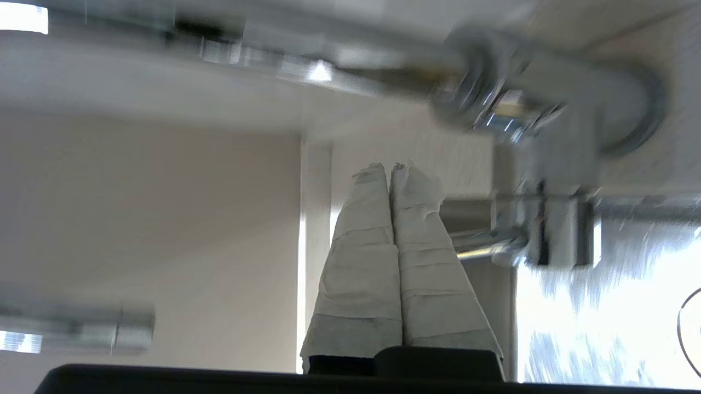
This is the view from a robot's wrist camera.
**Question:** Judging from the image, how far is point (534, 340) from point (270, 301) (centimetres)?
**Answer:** around 36.8 cm

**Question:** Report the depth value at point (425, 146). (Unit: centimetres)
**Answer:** around 31.6 cm

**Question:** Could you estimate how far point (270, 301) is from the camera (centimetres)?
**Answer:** around 52.5 cm

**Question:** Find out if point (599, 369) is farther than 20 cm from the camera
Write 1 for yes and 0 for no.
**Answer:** 1

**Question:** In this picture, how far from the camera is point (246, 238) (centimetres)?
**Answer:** around 50.9 cm

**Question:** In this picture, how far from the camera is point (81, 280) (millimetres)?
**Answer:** around 424 mm

